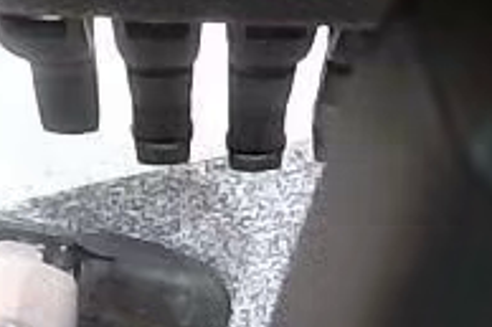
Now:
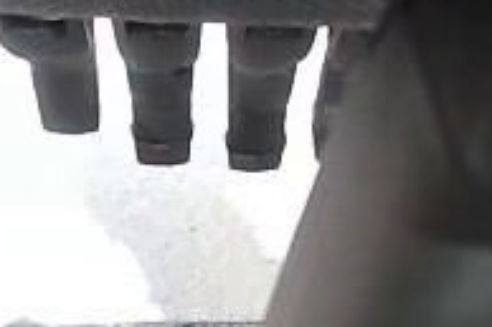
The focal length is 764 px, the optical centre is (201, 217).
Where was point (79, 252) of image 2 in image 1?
[7, 131]
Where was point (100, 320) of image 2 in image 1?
[45, 193]
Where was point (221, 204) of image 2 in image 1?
hidden
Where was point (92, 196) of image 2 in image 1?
[6, 74]
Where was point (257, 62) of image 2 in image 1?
on the gripper
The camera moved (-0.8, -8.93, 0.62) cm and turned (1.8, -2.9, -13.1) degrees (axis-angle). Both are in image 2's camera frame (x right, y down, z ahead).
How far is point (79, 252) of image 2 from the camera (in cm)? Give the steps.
In image 1: (7, 131)
Lens distortion: small
Corrected for the turn = (7, 131) rotated by (-1.8, 2.9, 13.1) degrees = (69, 119)
Parallax in y = 119 - 252 = -133 px
Pixels from centre = 119 - 217 = -98 px
Depth = (focal length × move down - pixels from centre × move ahead) / parallax = (764 × (-8.93) - (-98) × 0.62) / (-133) = (-6822.52 - (-60.76)) / (-133) = -6761.76 / (-133) = 50.8 cm
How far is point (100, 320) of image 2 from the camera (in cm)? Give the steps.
In image 1: (45, 193)
Lens distortion: small
Corrected for the turn = (45, 193) rotated by (-1.8, 2.9, 13.1) degrees = (91, 187)
Parallax in y = 187 - 320 = -133 px
Pixels from centre = 187 - 217 = -30 px
Depth = (focal length × move down - pixels from centre × move ahead) / parallax = (764 × (-8.93) - (-30) × 0.62) / (-133) = (-6822.52 - (-18.6)) / (-133) = -6803.92 / (-133) = 51.2 cm
